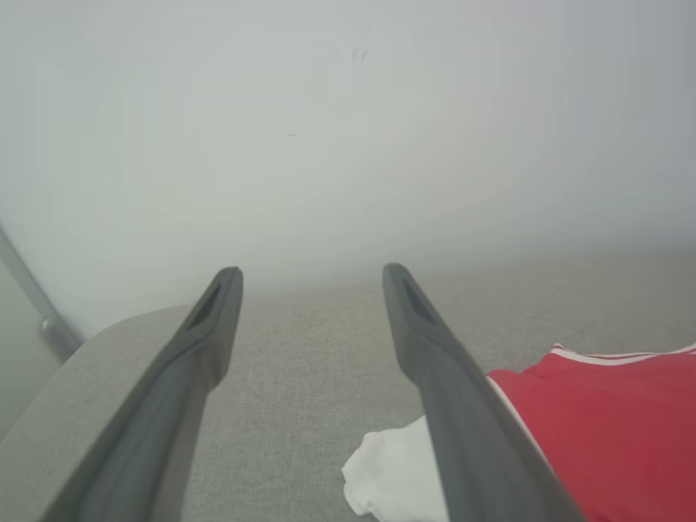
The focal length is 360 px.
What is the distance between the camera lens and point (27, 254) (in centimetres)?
60.5

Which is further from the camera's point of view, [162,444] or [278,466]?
[278,466]

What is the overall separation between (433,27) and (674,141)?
1.356ft

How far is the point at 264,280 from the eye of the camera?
0.64 m

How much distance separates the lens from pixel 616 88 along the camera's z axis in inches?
19.59

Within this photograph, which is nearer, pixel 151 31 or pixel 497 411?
pixel 497 411

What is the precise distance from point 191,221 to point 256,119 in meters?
0.21

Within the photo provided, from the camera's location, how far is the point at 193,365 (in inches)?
2.87

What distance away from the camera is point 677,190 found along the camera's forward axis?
579mm

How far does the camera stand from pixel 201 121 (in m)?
0.50

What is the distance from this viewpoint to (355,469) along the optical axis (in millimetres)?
248

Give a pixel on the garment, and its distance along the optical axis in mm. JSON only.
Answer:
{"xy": [650, 428], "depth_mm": 229}

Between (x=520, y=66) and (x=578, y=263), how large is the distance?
27.5 cm

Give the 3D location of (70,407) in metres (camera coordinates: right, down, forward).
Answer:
(-0.275, 0.146, 0.332)

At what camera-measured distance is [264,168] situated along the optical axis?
21.21 inches

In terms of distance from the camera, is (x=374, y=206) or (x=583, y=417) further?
(x=374, y=206)

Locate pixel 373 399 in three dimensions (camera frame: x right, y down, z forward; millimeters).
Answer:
(20, 114, 295)

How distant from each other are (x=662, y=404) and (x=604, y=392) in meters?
0.03
